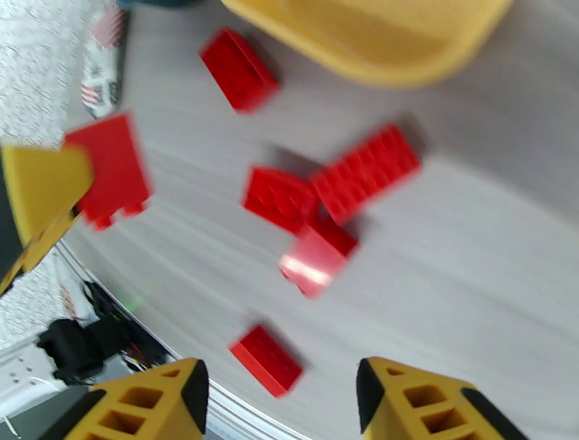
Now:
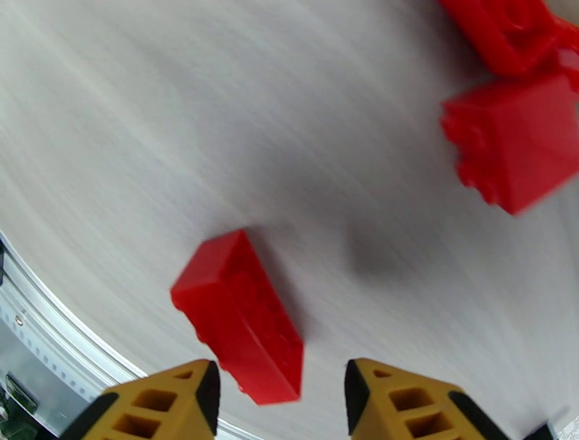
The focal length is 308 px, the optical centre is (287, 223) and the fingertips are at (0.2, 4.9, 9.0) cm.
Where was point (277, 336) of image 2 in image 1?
[278, 365]
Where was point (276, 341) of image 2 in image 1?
[276, 367]
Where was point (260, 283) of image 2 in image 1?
[270, 345]
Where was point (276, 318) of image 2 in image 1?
[280, 358]
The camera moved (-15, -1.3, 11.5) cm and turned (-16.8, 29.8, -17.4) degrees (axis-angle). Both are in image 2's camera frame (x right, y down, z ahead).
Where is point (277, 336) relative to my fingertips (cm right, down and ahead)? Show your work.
Match in image 1: (278, 365)
Lens distortion: small
Corrected for the turn = (278, 365) rotated by (16.8, -29.8, 17.4) degrees = (73, 246)
Shift in x = 73 - 277 = -204 px
Pixels from centre = 73 - 287 = -214 px
Depth = (focal length × move right - pixels from centre × move ahead) / shift = (308 × (-15) - (-214) × 11.5) / (-204) = (-4620 - (-2461)) / (-204) = -2159 / (-204) = 10.6 cm
Right of the camera ≈ -0.3 cm
Down from the camera ≈ 4.1 cm
From the fingertips = (right, down, depth) - fingertips = (-0.3, 4.1, 10.6) - (0.2, 4.9, 9.0) = (-0.5, -0.8, 1.6) cm
Between the fingers? no
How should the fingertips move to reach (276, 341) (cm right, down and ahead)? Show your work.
Match in image 1: (276, 367)
Lens distortion: small
Corrected for the turn = (276, 367) rotated by (16.8, -29.8, 17.4) degrees = (70, 248)
Shift in x = 70 - 276 = -206 px
Pixels from centre = 70 - 287 = -217 px
Depth = (focal length × move right - pixels from centre × move ahead) / shift = (308 × (-15) - (-217) × 11.5) / (-206) = (-4620 - (-2495.5)) / (-206) = -2124.5 / (-206) = 10.3 cm
Right of the camera ≈ -0.4 cm
Down from the camera ≈ 4.2 cm
From the fingertips = (right, down, depth) - fingertips = (-0.4, 4.2, 10.3) - (0.2, 4.9, 9.0) = (-0.6, -0.7, 1.3) cm
Between the fingers? maybe
